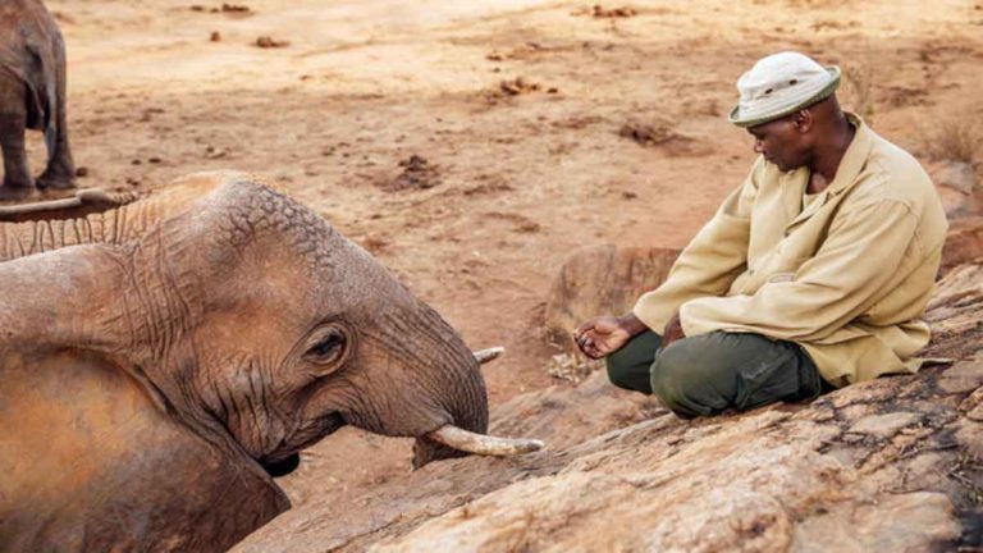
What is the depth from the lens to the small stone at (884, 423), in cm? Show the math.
Opposite edges: (847, 430), (919, 420)
Real span across the line of sight ≈ 17.5 cm
Span in the image = √((919 - 847)² + (430 - 420)²) = 73 px
Focal length ≈ 1340 px
Depth = focal length × real span / span in the image = 1340 × 17.5 / 73 = 321.2 cm
